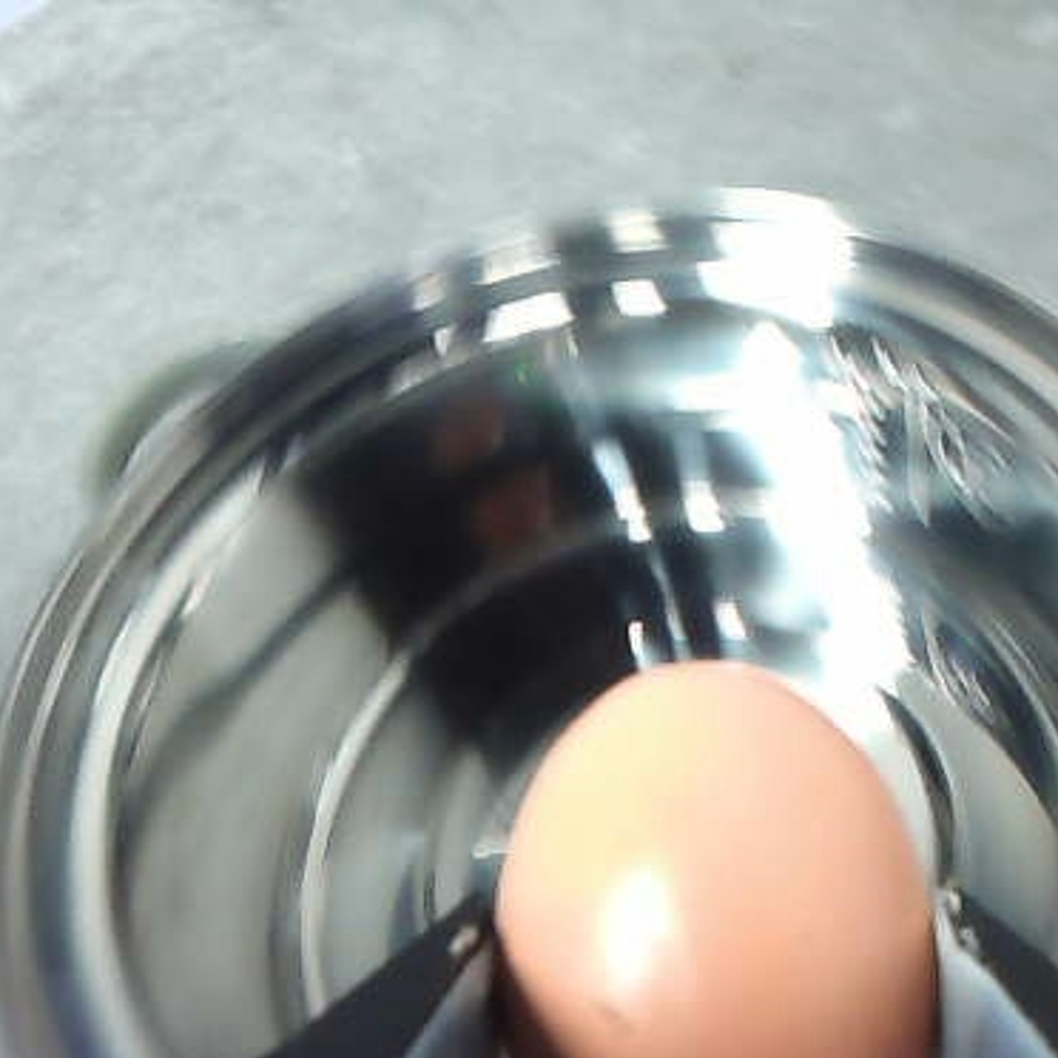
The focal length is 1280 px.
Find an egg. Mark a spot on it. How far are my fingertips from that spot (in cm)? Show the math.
Where the fingertips would meet: pixel (718, 926), depth ≈ 13.4 cm
Egg: pixel (718, 965), depth ≈ 10.5 cm
Forward = object depth - fingertip depth = 10.5 - 13.4 = -2.9 cm
Right of the fingertips ≈ 0.0 cm
Down from the fingertips ≈ -0.2 cm
Straight-line distance = √(forward² + right² + down²) = √((-2.9)² + 0.0² + (-0.2)²) = 2.9 cm
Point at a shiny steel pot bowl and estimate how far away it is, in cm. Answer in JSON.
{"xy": [618, 442], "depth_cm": 31.2}
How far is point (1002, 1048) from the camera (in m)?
0.105
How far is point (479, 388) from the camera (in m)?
0.302
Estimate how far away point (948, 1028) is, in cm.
11.9
